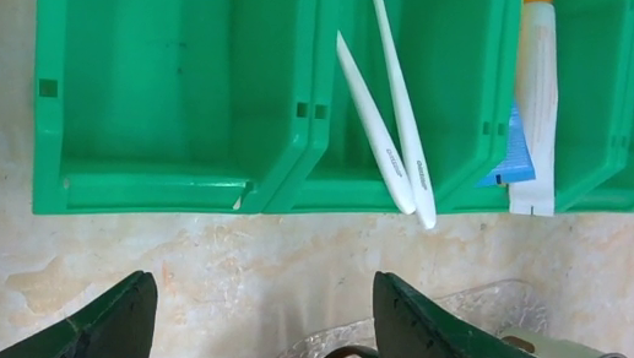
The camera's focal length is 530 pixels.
The green plastic compartmented bin at column 164, row 58 sits 0.293 meters from the camera.
Weighing the spot at column 461, row 52 against the spot at column 393, row 258 for camera distance, the nearer is the spot at column 461, row 52.
The spot at column 275, row 139 sits 0.264 meters from the camera.
Between the green plastic compartmented bin at column 164, row 58 and the spot at column 485, row 168, the distance is 0.196 meters.
The spot at column 277, row 260 is at a depth of 0.342 meters.
